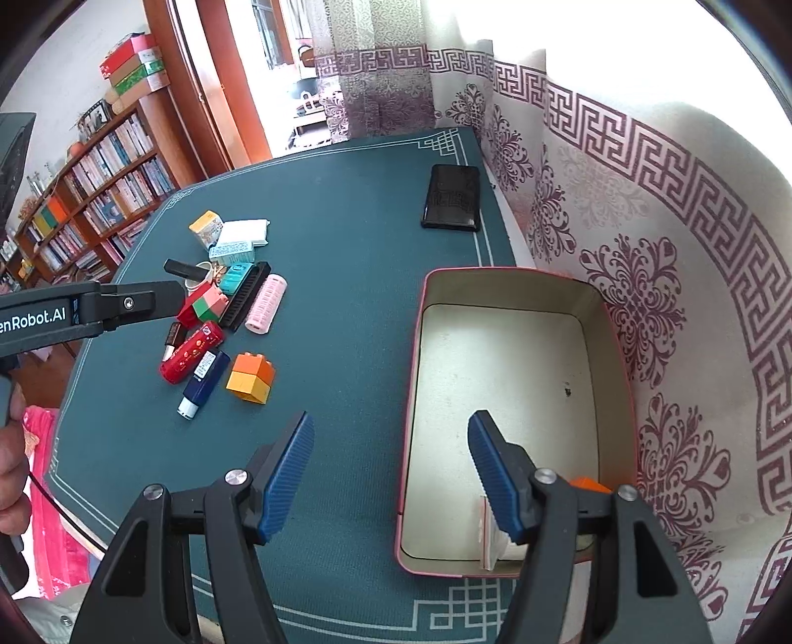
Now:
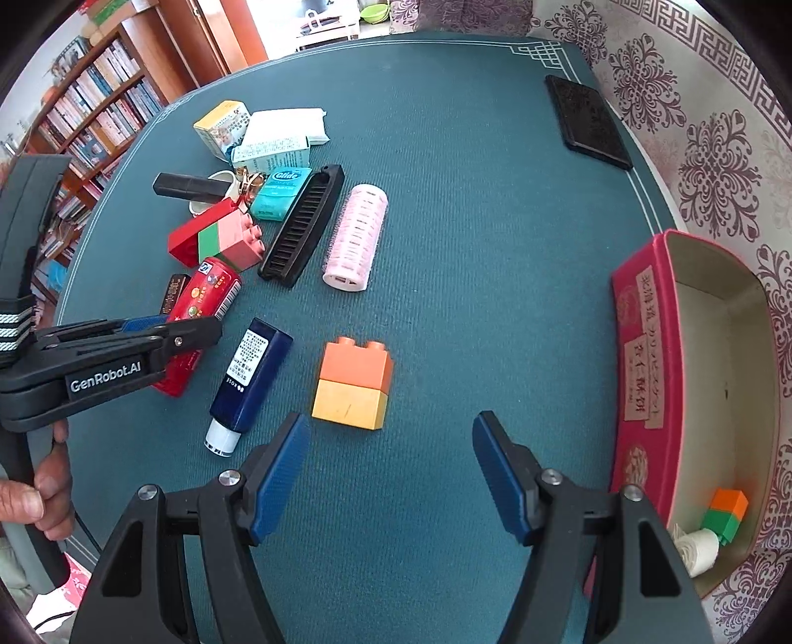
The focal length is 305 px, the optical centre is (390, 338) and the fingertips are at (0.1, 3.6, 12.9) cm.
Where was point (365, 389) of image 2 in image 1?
[249, 374]
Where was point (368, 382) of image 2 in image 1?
[251, 372]
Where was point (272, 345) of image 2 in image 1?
[218, 358]
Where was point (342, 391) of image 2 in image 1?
[240, 376]
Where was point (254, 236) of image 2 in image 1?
[219, 303]
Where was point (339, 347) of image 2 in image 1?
[243, 356]
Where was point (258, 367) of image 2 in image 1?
[209, 369]
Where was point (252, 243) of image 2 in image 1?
[217, 307]
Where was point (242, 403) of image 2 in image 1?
[200, 388]
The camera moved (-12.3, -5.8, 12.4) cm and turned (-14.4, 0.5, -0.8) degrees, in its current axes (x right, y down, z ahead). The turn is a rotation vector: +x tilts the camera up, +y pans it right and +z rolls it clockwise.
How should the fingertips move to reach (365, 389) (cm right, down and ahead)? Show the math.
In image 1: (249, 374)
Lens distortion: too large to triangulate
Depth by eye ≈ 14.1 cm
Right of the camera = (x − centre x) × depth / focal length = (365 − 390) × 14.1 / 305 = -1.2 cm
Down from the camera = (y − centre y) × depth / focal length = (389 − 338) × 14.1 / 305 = 2.4 cm
Offset = (right, down, depth) − fingertips = (-1.2, 2.4, 14.1) − (0.1, 3.6, 12.9) = (-1.3, -1.2, 1.2) cm
Is that point where the fingertips would close? maybe
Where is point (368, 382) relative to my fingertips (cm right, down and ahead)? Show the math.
In image 1: (251, 372)
Lens distortion: too large to triangulate
Depth by eye ≈ 14.1 cm
Right of the camera = (x − centre x) × depth / focal length = (368 − 390) × 14.1 / 305 = -1.0 cm
Down from the camera = (y − centre y) × depth / focal length = (382 − 338) × 14.1 / 305 = 2.0 cm
Offset = (right, down, depth) − fingertips = (-1.0, 2.0, 14.1) − (0.1, 3.6, 12.9) = (-1.1, -1.6, 1.2) cm
Is that point where the fingertips would close? no
